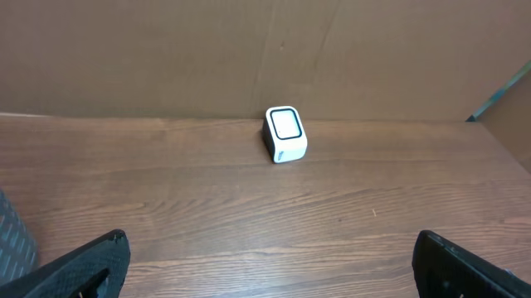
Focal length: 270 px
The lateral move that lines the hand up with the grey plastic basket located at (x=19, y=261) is 13.2 inches to the left.
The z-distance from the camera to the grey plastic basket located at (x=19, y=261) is 14.4 inches.
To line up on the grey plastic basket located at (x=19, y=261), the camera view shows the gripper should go down.
